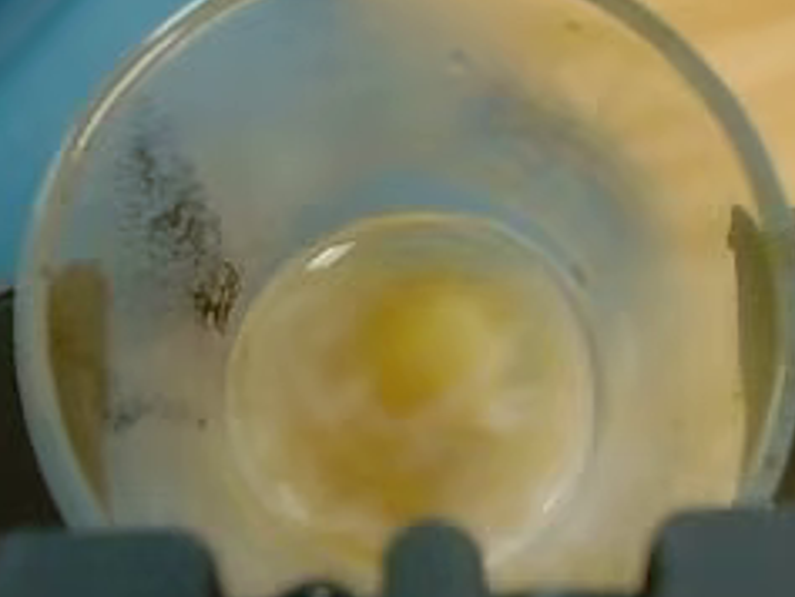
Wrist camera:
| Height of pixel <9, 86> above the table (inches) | 0.0 |
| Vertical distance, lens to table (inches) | 9.1 |
